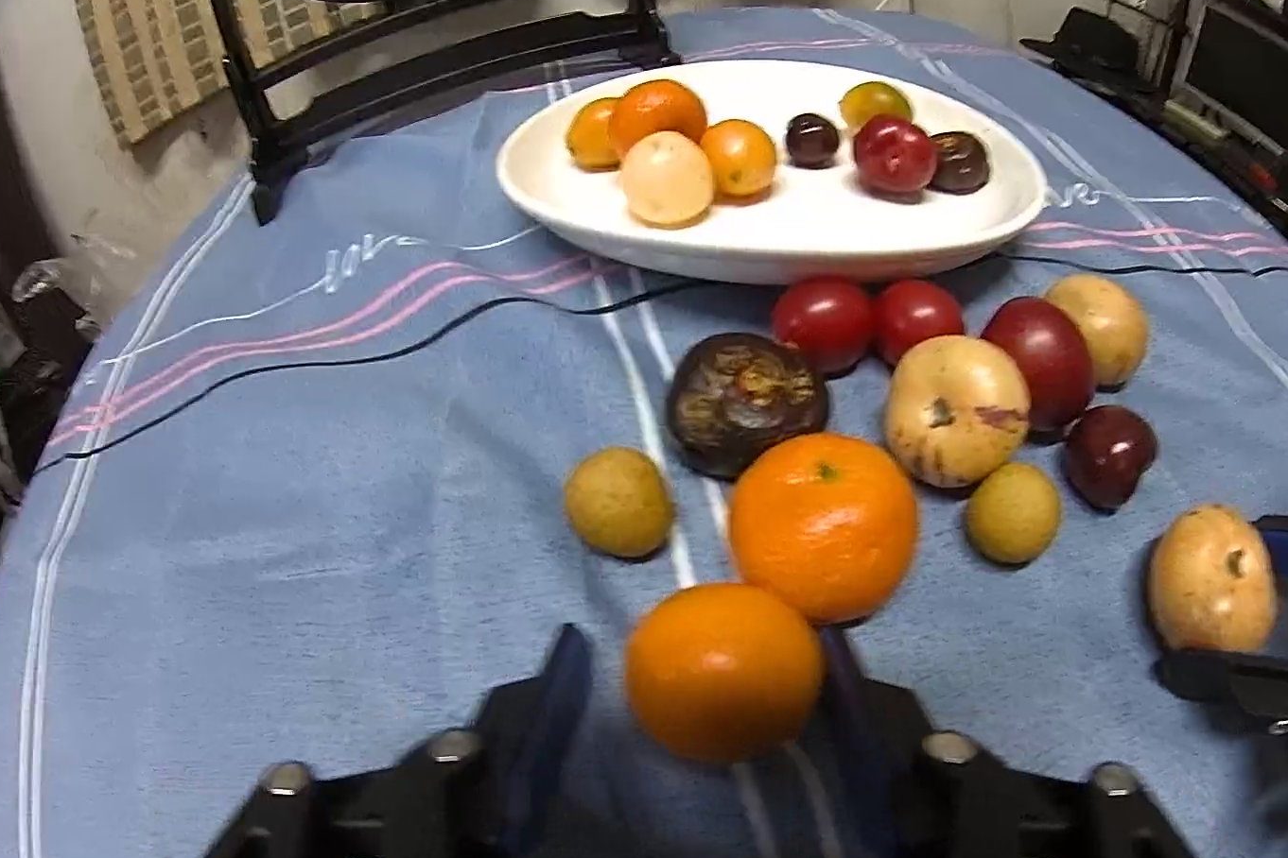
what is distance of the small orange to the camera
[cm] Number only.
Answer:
9.7
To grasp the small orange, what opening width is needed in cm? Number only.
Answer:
3.8
